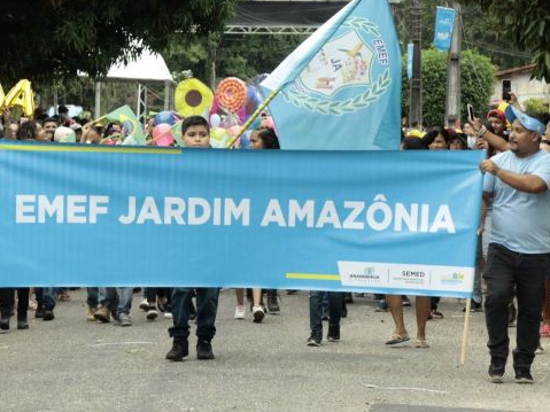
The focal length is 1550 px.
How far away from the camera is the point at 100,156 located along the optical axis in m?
12.0

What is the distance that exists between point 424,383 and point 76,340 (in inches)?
146

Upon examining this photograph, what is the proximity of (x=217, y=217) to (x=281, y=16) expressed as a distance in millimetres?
36699

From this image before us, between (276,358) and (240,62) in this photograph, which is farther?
(240,62)

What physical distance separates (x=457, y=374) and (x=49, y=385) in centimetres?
321

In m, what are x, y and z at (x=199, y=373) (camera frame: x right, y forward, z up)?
(-0.55, 11.16, -1.21)

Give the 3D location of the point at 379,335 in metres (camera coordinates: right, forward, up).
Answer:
(0.98, 14.53, -1.21)

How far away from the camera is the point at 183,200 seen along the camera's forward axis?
12.2m

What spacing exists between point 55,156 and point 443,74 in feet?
166

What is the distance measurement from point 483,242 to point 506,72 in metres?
49.6

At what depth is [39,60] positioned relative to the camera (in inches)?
1049

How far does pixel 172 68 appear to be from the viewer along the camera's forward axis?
66568 mm

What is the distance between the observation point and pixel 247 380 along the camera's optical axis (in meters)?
10.8

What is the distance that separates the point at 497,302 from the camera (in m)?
11.5

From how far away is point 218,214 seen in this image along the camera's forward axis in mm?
12205

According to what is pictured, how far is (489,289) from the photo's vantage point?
11571 millimetres

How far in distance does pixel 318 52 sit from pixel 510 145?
84.4 inches

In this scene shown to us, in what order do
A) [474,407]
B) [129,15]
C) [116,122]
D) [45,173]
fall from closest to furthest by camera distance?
1. [474,407]
2. [45,173]
3. [116,122]
4. [129,15]

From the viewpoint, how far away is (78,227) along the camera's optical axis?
12.1m

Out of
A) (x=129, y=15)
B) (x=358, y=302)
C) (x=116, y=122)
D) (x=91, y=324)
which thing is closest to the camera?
(x=91, y=324)

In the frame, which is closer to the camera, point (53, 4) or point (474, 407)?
point (474, 407)

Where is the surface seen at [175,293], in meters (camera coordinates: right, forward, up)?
(-0.78, 12.09, -0.68)

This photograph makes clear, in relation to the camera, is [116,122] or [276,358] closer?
[276,358]
